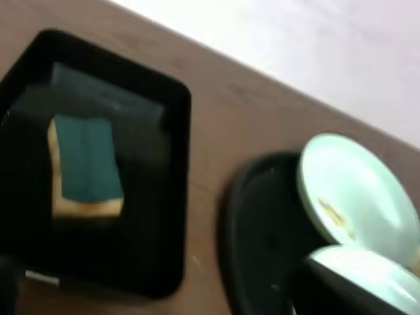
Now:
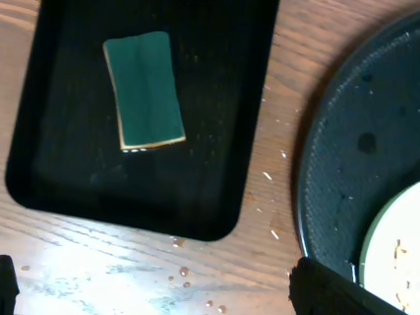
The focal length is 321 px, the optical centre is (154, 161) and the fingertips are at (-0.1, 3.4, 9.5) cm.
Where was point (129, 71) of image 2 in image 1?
[74, 139]
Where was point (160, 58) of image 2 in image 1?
[103, 137]
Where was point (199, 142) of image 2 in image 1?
[131, 225]
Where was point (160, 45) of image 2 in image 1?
[104, 128]
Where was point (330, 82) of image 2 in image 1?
[230, 198]
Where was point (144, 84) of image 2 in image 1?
[87, 151]
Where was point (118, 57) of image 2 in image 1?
[65, 128]
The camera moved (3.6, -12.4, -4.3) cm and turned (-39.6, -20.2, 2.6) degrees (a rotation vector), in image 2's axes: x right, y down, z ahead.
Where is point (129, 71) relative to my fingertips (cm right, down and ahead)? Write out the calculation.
In image 1: (74, 139)
Lens distortion: small
Corrected for the turn = (74, 139) rotated by (39.6, 20.2, -2.6) degrees = (179, -138)
Disparity in y = -138 - 71 = -209 px
Pixels from centre = -138 - 161 = -299 px
Depth = (focal length * move down - pixels from centre * move ahead) / disparity = (321 * (-12.4) - (-299) * (-4.3)) / (-209) = (-3980.4 - 1285.7) / (-209) = -5266.1 / (-209) = 25.2 cm
Right of the camera = (x - centre x) * depth / focal length = (129 - 154) * 25.2 / 321 = -2.0 cm
Down from the camera = (y - centre y) * depth / focal length = (71 - 161) * 25.2 / 321 = -7.1 cm
Offset = (right, down, depth) - fingertips = (-2.0, -7.1, 25.2) - (-0.1, 3.4, 9.5) = (-1.9, -10.5, 15.7) cm
Would closing now pinch that exact spot? no
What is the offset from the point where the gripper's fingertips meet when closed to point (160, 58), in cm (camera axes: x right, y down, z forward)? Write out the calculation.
In image 1: (103, 137)
Lens distortion: small
Corrected for the turn = (103, 137) rotated by (39.6, 20.2, -2.6) degrees = (217, -151)
Disparity in y = -151 - 58 = -209 px
Pixels from centre = -151 - 161 = -312 px
Depth = (focal length * move down - pixels from centre * move ahead) / disparity = (321 * (-12.4) - (-312) * (-4.3)) / (-209) = (-3980.4 - 1341.6) / (-209) = -5322 / (-209) = 25.5 cm
Right of the camera = (x - centre x) * depth / focal length = (160 - 154) * 25.5 / 321 = 0.5 cm
Down from the camera = (y - centre y) * depth / focal length = (58 - 161) * 25.5 / 321 = -8.2 cm
Offset = (right, down, depth) - fingertips = (0.5, -8.2, 25.5) - (-0.1, 3.4, 9.5) = (0.6, -11.6, 16.0) cm
Would closing now pinch that exact spot? no
